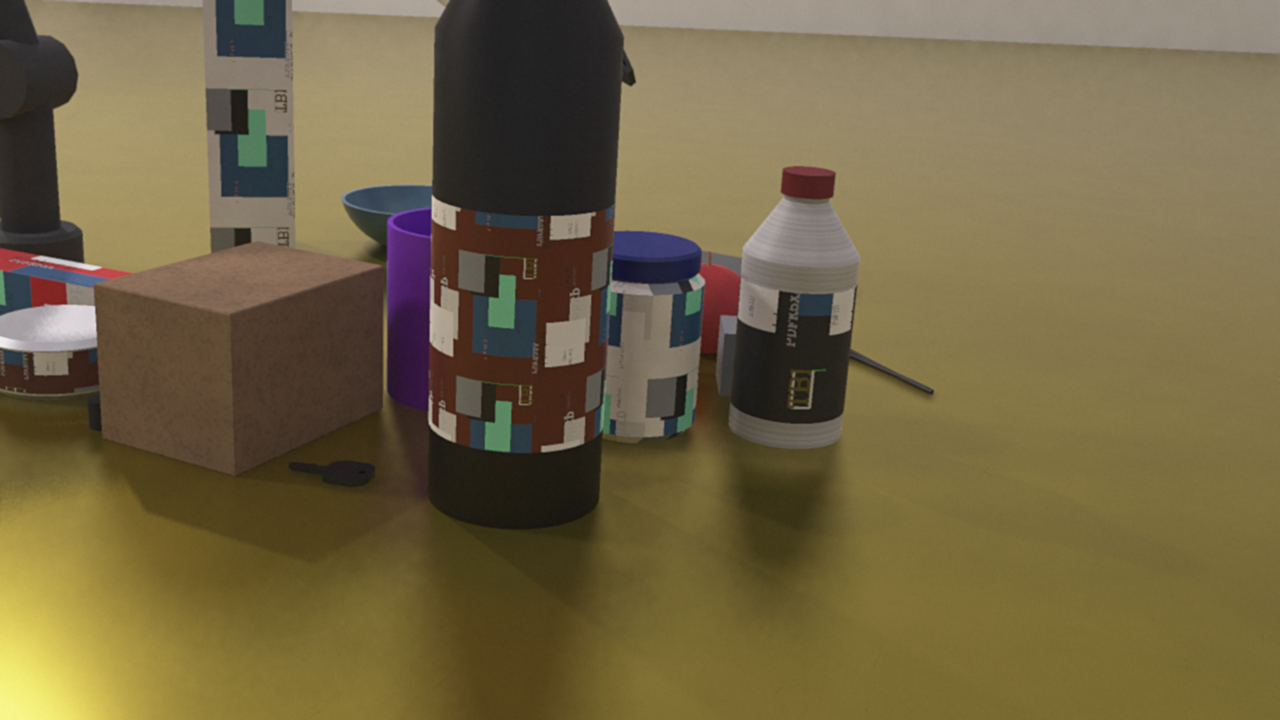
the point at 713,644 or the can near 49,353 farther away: the can near 49,353
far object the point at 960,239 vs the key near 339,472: the point at 960,239
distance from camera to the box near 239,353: 72.6 centimeters
